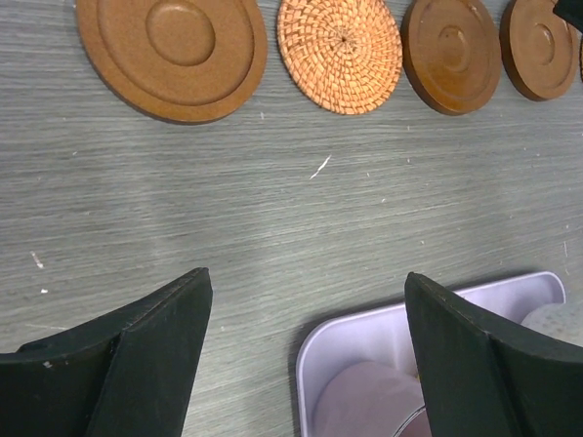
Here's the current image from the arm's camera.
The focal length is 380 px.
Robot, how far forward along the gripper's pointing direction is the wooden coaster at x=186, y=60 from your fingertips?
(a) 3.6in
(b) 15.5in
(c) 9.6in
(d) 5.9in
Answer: (d) 5.9in
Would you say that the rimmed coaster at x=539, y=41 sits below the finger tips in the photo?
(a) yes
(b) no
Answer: (b) no
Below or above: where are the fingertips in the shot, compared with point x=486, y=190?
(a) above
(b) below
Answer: (b) below
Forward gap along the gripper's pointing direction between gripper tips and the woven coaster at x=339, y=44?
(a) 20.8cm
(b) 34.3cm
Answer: (a) 20.8cm
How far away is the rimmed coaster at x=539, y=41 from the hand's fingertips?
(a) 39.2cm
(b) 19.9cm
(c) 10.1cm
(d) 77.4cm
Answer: (a) 39.2cm
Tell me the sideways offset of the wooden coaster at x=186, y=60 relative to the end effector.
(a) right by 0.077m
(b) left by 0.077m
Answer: (b) left by 0.077m
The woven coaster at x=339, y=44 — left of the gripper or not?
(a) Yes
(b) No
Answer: (b) No
